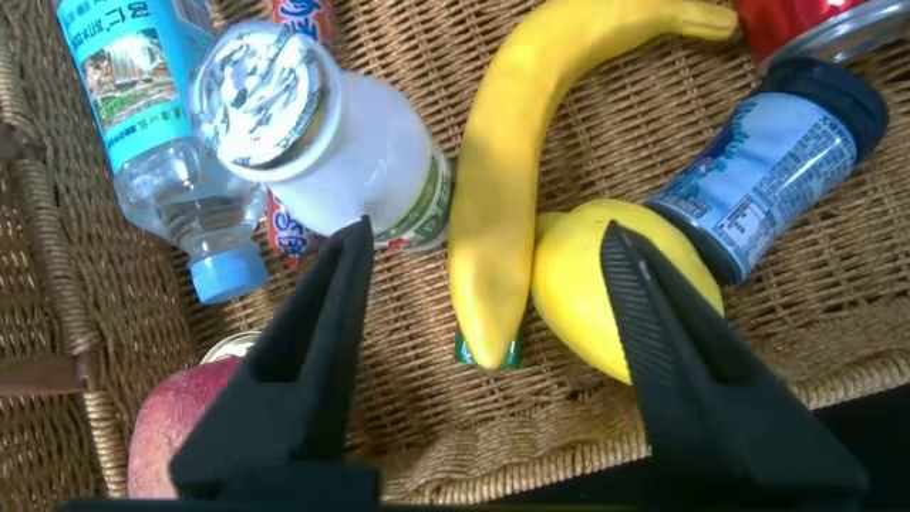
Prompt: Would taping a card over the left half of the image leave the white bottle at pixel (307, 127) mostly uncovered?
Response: no

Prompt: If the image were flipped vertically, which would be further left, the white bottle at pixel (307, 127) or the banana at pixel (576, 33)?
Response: the white bottle

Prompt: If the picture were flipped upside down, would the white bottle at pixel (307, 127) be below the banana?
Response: no

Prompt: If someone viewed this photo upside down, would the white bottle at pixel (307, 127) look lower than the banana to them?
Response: no

